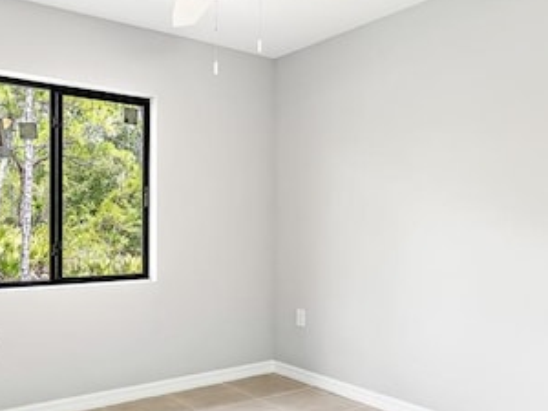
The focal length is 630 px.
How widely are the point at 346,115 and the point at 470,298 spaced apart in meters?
1.39

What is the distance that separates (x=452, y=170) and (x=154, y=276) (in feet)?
6.16

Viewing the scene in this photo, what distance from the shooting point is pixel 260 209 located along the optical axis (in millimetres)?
4558

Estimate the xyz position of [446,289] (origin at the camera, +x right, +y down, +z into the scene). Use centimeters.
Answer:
(92, 46, 352)

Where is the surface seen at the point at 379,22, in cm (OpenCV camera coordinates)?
(61, -109, 392)

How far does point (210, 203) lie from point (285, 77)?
1087mm

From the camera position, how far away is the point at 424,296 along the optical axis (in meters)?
3.62

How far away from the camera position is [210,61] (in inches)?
169

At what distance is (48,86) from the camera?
3.56 m

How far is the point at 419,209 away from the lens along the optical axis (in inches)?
145

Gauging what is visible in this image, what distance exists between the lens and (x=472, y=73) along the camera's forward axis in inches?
136

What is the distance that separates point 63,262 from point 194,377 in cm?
121

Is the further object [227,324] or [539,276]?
[227,324]

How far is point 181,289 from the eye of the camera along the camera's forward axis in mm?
4072

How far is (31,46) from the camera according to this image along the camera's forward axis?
340 cm

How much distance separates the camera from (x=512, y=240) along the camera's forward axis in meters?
3.26

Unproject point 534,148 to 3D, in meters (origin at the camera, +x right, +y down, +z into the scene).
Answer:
(1.22, -0.26, 3.18)

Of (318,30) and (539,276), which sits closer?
(539,276)

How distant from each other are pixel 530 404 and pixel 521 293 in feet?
1.75

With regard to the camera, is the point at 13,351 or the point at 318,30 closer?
the point at 13,351

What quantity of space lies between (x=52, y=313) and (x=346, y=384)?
190cm
